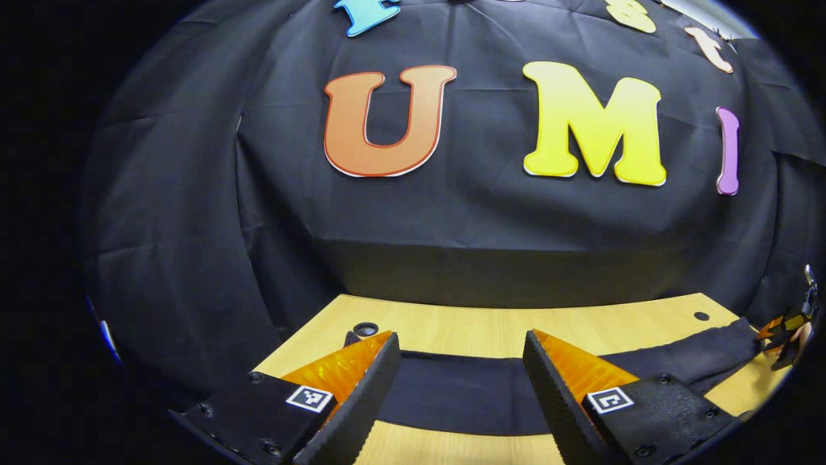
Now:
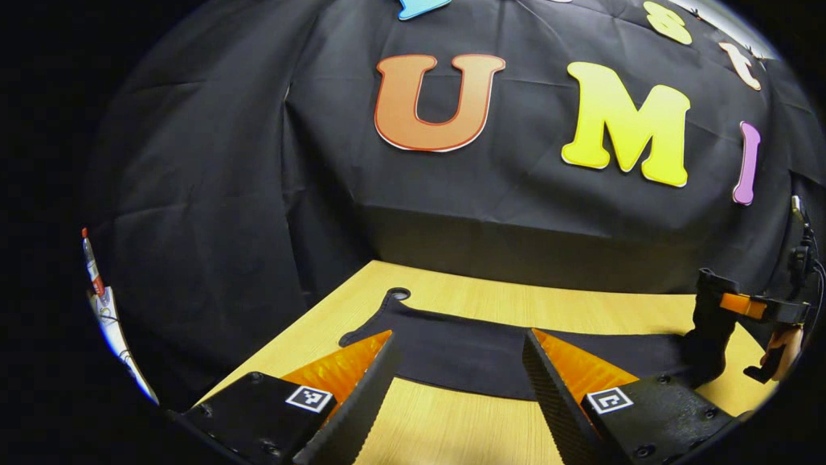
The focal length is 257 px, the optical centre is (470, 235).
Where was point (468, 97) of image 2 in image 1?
[418, 113]
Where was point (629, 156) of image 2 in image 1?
[599, 159]
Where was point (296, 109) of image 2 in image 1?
[247, 140]
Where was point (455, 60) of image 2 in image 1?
[403, 75]
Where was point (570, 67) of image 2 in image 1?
[526, 68]
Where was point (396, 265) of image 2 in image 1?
[364, 298]
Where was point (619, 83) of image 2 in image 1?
[580, 80]
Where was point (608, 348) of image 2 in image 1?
hidden
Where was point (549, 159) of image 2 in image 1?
[511, 172]
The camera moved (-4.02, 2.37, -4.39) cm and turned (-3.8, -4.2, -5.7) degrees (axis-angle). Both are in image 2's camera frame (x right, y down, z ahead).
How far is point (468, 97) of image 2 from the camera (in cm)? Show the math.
Match in image 1: (418, 113)
Lens distortion: too large to triangulate
Depth by eye ≈ 50.5 cm
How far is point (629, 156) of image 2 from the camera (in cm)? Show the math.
Match in image 1: (599, 159)
Lens distortion: too large to triangulate
Depth by eye ≈ 48.7 cm
